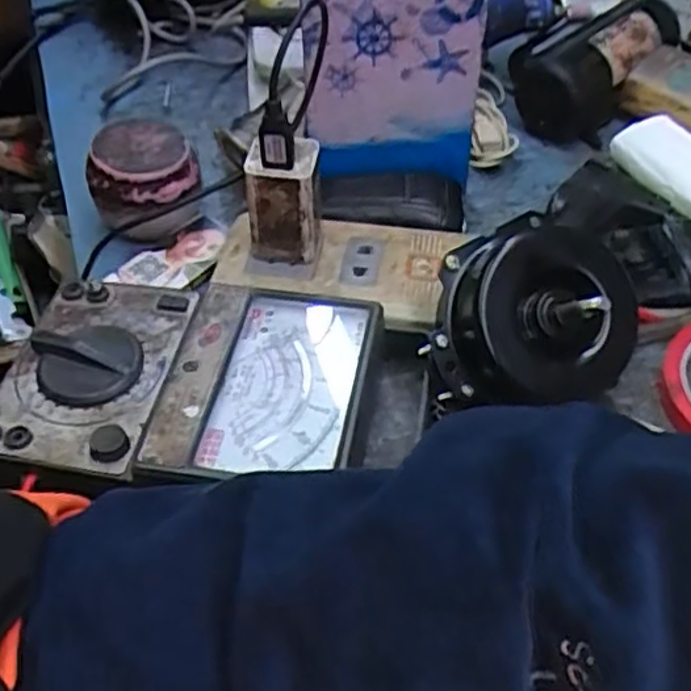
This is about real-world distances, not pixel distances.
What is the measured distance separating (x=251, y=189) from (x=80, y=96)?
280mm

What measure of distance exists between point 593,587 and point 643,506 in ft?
0.072

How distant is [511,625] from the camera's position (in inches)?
7.31

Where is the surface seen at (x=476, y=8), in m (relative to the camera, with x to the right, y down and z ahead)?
(0.068, -0.175, 0.417)

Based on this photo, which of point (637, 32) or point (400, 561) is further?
point (637, 32)

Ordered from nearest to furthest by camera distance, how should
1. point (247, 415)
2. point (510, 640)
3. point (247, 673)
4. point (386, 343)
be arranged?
1. point (510, 640)
2. point (247, 673)
3. point (247, 415)
4. point (386, 343)

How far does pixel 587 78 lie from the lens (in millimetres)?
545

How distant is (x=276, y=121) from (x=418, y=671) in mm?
261

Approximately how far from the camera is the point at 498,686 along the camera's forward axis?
18.7 centimetres

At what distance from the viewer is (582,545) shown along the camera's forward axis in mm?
183

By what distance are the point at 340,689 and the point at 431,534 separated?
4.6 cm

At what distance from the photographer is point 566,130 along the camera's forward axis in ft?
1.868

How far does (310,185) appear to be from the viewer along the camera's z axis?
400 millimetres

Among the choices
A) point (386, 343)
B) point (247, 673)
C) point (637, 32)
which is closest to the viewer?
point (247, 673)

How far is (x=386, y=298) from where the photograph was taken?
42.5 cm

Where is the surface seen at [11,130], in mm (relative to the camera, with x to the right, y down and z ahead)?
(-309, -199, 762)

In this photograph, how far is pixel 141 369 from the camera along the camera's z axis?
0.376 metres

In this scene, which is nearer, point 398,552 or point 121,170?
point 398,552

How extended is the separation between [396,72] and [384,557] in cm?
31.8

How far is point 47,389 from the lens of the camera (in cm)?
37.1

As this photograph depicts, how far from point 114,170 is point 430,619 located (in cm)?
34.3

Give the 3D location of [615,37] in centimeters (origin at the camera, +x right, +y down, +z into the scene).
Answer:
(18.8, -21.4, 55.5)

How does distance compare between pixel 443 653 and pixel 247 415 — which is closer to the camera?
pixel 443 653
